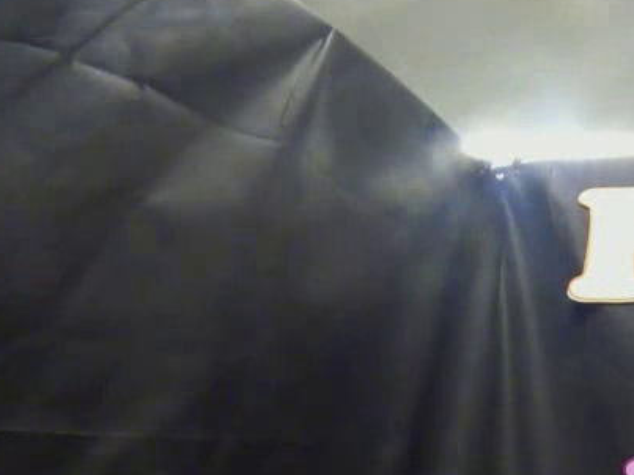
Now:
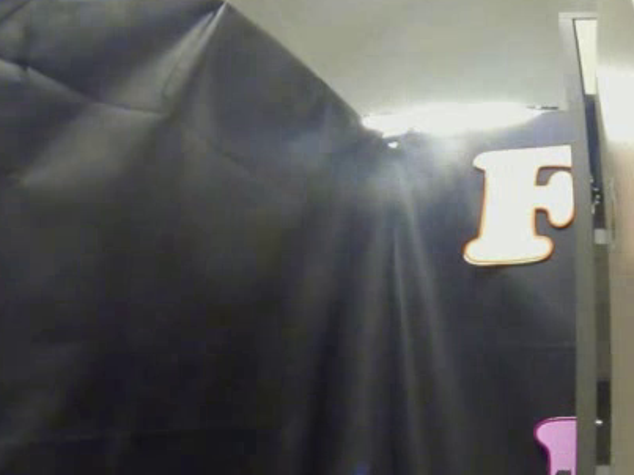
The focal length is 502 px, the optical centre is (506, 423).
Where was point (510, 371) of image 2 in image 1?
[605, 407]
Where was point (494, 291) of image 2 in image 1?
[595, 328]
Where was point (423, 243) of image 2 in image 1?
[528, 276]
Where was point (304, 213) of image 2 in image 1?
[412, 241]
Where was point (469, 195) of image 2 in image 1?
[574, 231]
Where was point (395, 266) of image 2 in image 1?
[500, 298]
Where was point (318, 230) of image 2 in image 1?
[425, 258]
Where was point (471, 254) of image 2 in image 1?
[573, 290]
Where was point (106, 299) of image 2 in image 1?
[223, 315]
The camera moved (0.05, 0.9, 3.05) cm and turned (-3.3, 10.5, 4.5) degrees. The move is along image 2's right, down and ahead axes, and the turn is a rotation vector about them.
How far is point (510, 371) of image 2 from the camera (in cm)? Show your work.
Same point in image 1: (605, 407)
Lens distortion: too large to triangulate
Estimated depth ≈ 89.5 cm
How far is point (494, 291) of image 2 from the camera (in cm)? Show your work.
Same point in image 1: (595, 328)
Lens distortion: too large to triangulate
Estimated depth ≈ 90.7 cm
